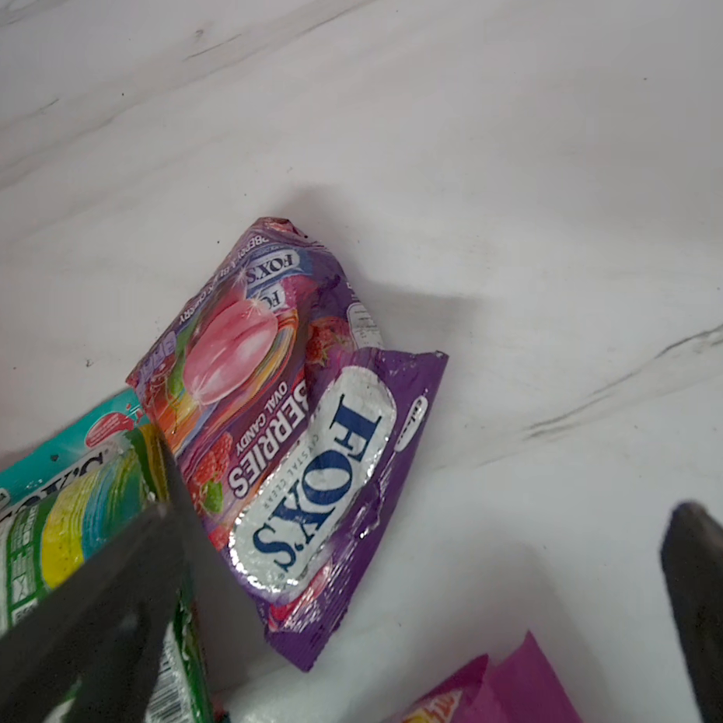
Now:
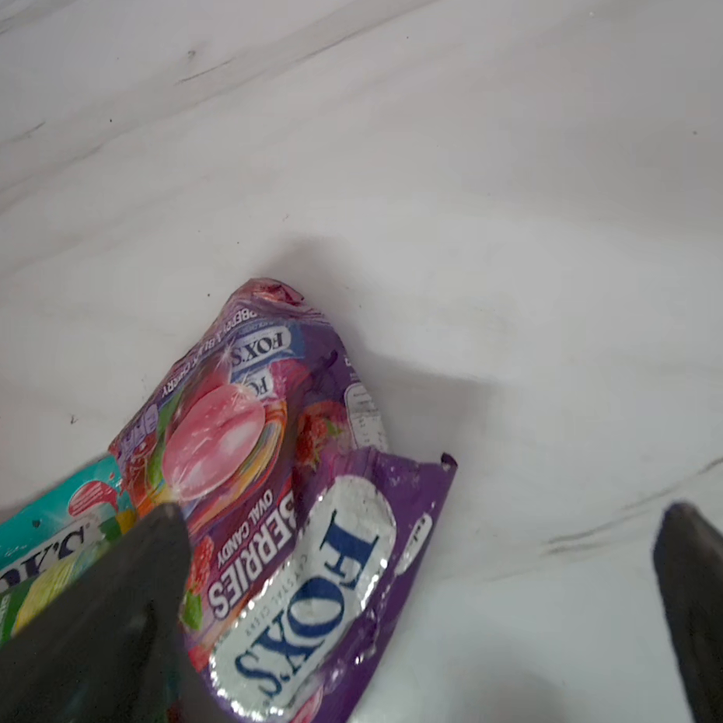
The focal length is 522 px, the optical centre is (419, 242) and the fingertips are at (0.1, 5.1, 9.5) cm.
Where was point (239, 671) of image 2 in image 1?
[257, 545]
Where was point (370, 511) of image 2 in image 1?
[373, 395]
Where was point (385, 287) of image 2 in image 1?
[381, 224]
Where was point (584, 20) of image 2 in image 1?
out of view
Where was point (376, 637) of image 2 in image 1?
[380, 512]
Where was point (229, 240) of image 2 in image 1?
[237, 193]
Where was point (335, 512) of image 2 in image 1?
[343, 396]
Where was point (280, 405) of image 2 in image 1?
[291, 313]
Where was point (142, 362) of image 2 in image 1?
[153, 310]
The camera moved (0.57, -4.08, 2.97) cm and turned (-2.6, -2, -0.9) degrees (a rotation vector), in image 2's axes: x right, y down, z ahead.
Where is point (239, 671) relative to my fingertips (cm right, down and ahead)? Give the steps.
Same point in image 1: (257, 545)
Lens distortion: small
Without the rotation = (257, 545) rotated by (2.6, 2, 0.9) degrees = (276, 509)
Shift in y = 509 − 671 = -162 px
Pixels from centre = 509 − 242 = 267 px
Depth = (focal length × move down − pixels from centre × move ahead) / shift = (522 × (-4.08) − 267 × 2.97) / (-162) = (-2129.76 − 792.99) / (-162) = -2922.75 / (-162) = 18.0 cm
Right of the camera ≈ -6.2 cm
Down from the camera ≈ 13.8 cm
From the fingertips = (right, down, depth) − fingertips = (-6.2, 13.8, 18.0) − (0.1, 5.1, 9.5) = (-6.3, 8.7, 8.5) cm
Between the fingers? no
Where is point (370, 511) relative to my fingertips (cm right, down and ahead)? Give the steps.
Same point in image 1: (373, 395)
Lens distortion: small
Without the rotation = (373, 395) rotated by (2.6, 2, 0.9) degrees = (390, 369)
Shift in y = 369 − 511 = -142 px
Pixels from centre = 369 − 242 = 127 px
Depth = (focal length × move down − pixels from centre × move ahead) / shift = (522 × (-4.08) − 127 × 2.97) / (-142) = (-2129.76 − 377.19) / (-142) = -2506.95 / (-142) = 17.7 cm
Right of the camera ≈ -1.7 cm
Down from the camera ≈ 8.5 cm
From the fingertips = (right, down, depth) − fingertips = (-1.7, 8.5, 17.7) − (0.1, 5.1, 9.5) = (-1.8, 3.4, 8.2) cm
Between the fingers? no
